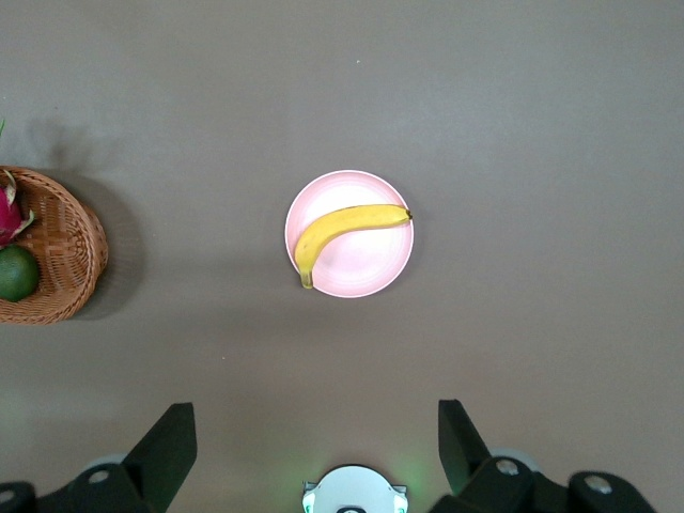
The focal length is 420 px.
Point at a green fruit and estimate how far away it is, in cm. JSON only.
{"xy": [17, 262], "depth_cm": 63.6}
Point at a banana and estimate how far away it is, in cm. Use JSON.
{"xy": [343, 221], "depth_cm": 61.4}
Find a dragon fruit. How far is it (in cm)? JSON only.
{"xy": [13, 224], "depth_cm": 61.4}
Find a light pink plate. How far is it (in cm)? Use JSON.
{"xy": [364, 261], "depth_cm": 65.4}
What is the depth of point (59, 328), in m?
0.717
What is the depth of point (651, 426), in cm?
68.0
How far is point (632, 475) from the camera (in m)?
0.698
